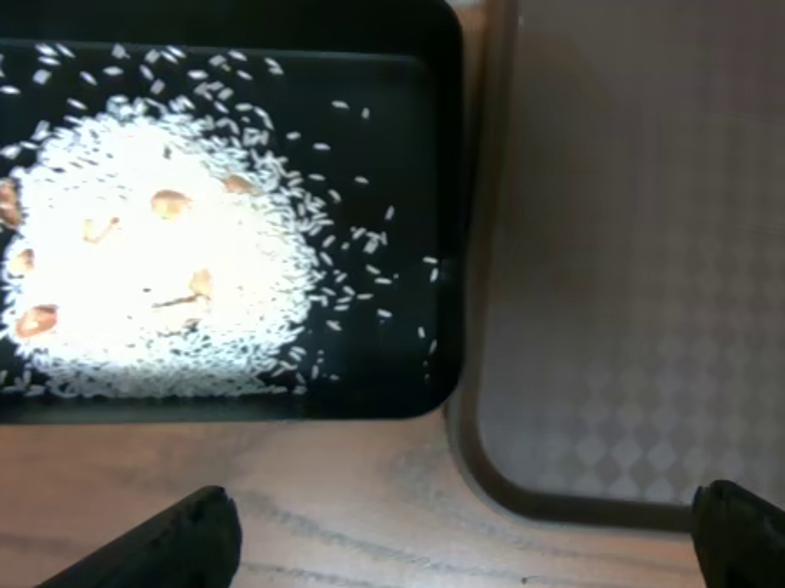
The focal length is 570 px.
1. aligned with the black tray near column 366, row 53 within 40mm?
no
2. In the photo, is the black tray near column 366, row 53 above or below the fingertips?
above
